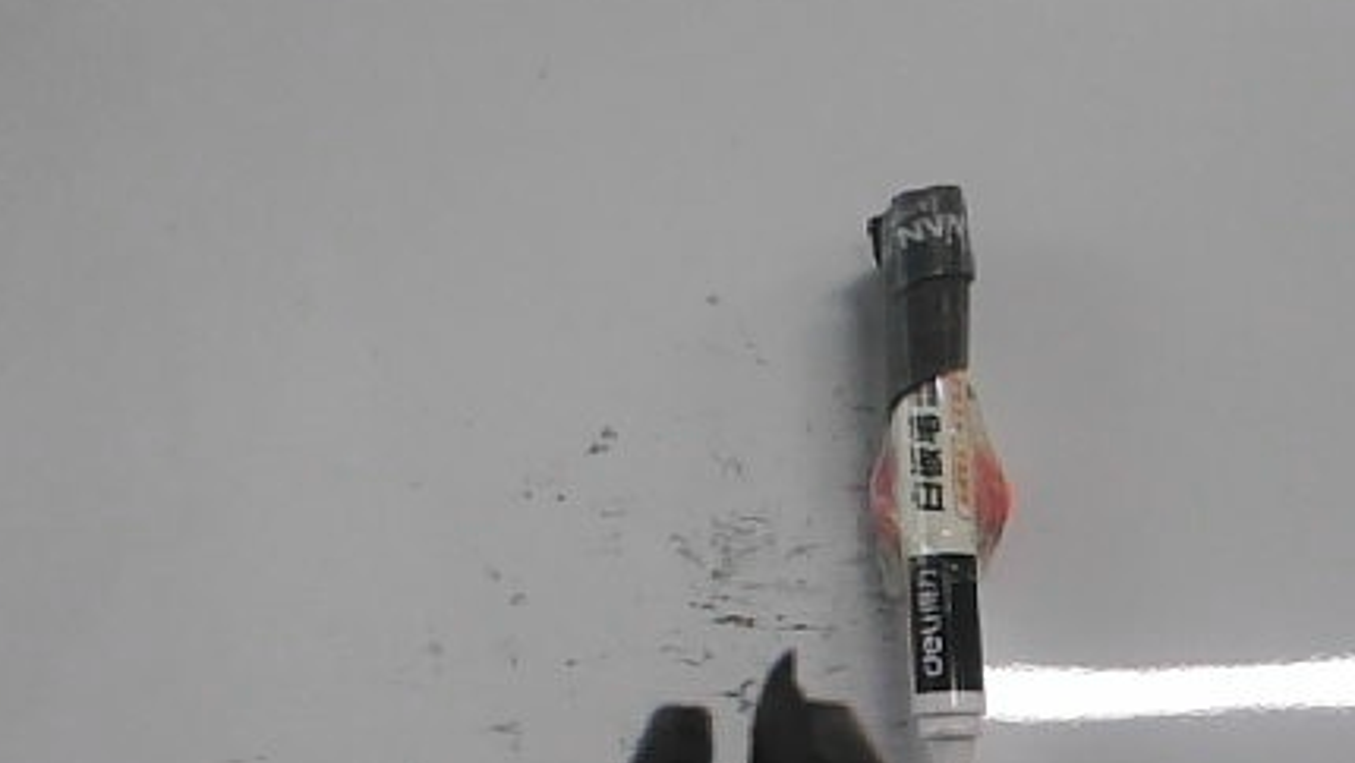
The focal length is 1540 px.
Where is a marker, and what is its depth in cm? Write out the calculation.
Pixel: (934, 487)
Edge pixels: (894, 199), (977, 735)
Span in pixels = sqrt((977 - 894)^2 + (735 - 199)^2) = 542 px
Physical span: about 11.3 cm
Distance from the camera = focal length * physical span / span in pixels = 1540 * 11.3 / 542 = 32.1 cm
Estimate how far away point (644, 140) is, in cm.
36.0
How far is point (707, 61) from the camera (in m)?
0.364
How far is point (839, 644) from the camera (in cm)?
33.5
